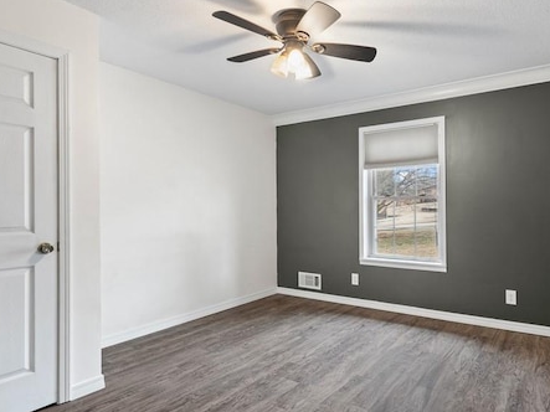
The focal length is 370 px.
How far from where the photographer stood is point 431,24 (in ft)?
8.23

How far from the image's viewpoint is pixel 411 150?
4.05 metres

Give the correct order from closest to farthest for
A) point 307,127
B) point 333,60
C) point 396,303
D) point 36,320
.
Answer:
point 36,320 < point 333,60 < point 396,303 < point 307,127

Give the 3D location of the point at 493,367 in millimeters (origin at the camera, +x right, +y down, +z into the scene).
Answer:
(1651, 1226, 2559)

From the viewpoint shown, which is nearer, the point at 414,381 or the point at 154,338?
the point at 414,381

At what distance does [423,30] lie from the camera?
260cm

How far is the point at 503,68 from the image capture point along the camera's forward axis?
10.5ft

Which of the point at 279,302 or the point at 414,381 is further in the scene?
the point at 279,302

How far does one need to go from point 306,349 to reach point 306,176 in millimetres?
2445

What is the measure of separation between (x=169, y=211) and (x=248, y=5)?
2.25 meters

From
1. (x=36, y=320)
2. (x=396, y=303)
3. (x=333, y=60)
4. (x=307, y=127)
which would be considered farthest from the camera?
(x=307, y=127)

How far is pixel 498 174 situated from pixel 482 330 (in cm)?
155

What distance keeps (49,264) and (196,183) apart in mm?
1981

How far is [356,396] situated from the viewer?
2313 millimetres

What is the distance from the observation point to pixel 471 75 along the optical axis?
11.2 ft

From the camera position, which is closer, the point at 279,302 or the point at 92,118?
the point at 92,118

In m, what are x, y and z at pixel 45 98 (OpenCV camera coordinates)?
(-1.37, -0.65, 2.49)

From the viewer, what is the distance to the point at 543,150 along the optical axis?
125 inches

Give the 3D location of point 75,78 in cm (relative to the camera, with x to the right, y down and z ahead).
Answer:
(-125, -81, 260)

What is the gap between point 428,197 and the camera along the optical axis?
13.0ft

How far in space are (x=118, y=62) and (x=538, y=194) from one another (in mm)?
4018

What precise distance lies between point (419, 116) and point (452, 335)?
234cm

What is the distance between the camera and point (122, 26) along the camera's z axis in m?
2.86
